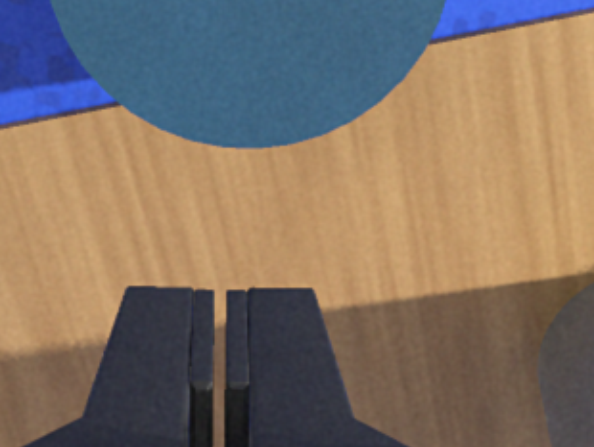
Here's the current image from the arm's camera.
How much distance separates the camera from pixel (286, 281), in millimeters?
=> The depth is 262 mm.
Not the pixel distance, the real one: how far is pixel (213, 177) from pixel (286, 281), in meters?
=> The distance is about 0.028 m.
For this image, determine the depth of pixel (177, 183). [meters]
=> It's roughly 0.251 m from the lens.
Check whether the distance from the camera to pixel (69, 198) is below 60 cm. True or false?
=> true
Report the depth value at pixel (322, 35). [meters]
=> The camera is 0.195 m from pixel (322, 35).
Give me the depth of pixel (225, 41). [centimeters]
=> 19.4 cm.
